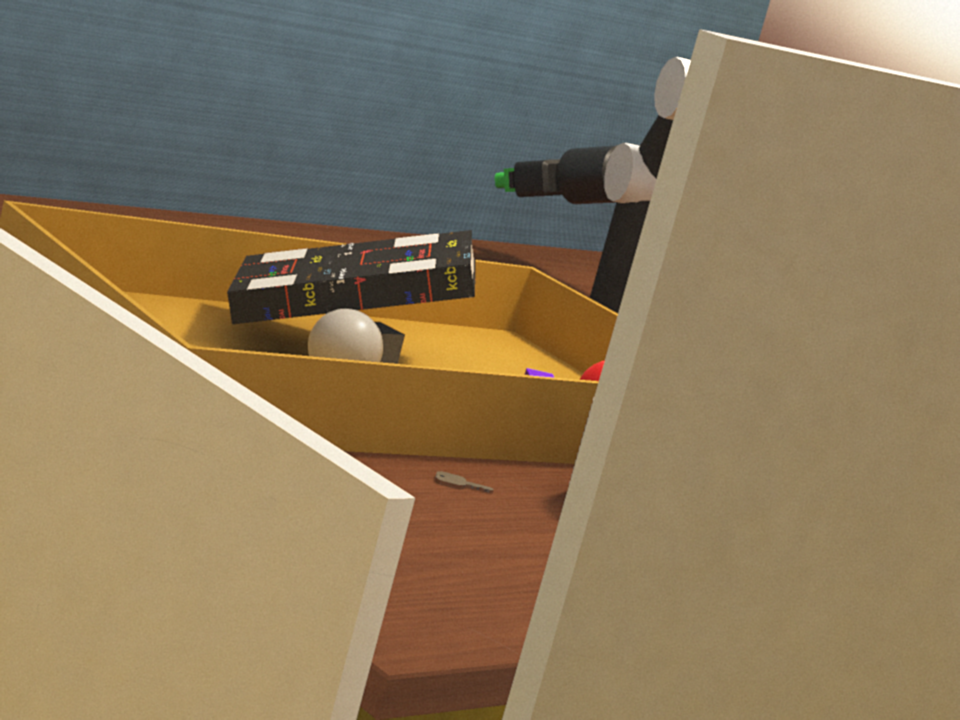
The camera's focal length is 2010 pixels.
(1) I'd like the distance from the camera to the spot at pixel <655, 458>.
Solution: 109 centimeters
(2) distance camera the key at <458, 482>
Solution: 160 centimeters
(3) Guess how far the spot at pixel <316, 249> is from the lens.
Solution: 192 centimeters
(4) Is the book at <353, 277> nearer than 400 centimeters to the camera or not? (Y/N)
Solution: Y
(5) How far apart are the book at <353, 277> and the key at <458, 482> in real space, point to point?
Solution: 27 centimeters
